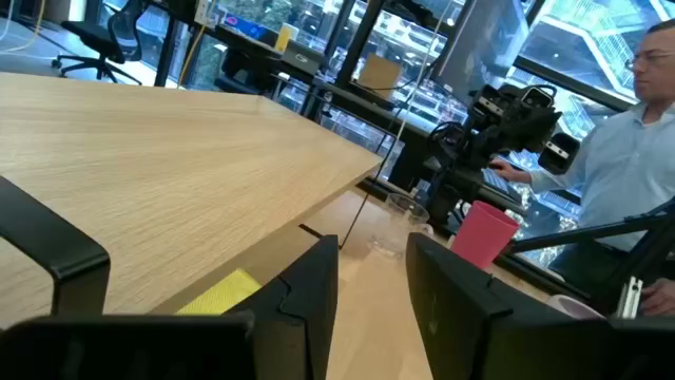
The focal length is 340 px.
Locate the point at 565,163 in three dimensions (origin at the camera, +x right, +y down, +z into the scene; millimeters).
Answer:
(361, -48, 542)

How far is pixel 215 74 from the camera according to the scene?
300.2 cm

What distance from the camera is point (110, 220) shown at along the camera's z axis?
133 millimetres

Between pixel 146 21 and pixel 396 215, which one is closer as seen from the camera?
pixel 396 215

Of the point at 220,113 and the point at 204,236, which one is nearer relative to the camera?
the point at 204,236

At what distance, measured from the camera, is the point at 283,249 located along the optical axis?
1.432 feet

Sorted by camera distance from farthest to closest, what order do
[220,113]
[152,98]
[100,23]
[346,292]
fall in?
[100,23], [346,292], [220,113], [152,98]

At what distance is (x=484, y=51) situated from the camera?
105.9 centimetres

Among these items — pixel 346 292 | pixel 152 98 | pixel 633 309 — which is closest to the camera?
pixel 152 98

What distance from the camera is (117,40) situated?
3.124m

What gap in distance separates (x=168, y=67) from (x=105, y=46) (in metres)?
0.656

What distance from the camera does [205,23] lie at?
1971 mm

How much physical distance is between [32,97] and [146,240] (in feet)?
0.466

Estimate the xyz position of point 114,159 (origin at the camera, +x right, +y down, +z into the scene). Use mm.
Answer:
(-116, -17, 174)

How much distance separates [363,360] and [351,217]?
30.8 centimetres

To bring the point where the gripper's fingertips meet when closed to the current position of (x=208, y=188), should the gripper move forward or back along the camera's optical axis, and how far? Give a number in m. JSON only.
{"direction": "forward", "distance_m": 0.079}

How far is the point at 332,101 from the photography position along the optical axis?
1176 mm

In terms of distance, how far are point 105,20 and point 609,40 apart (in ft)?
13.613

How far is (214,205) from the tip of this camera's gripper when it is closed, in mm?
101

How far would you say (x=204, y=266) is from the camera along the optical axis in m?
0.134

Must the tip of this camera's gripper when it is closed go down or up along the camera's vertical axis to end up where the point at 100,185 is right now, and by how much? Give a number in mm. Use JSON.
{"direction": "up", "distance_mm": 23}

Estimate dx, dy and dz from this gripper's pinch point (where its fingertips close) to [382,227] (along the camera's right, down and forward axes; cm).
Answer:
(6.7, 4.4, 52.1)

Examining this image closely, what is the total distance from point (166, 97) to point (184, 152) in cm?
11.5

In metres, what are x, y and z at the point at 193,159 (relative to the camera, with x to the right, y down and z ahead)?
(-0.091, -0.021, 0.211)

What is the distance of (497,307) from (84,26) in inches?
158.69

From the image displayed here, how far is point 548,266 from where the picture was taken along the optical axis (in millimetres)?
788
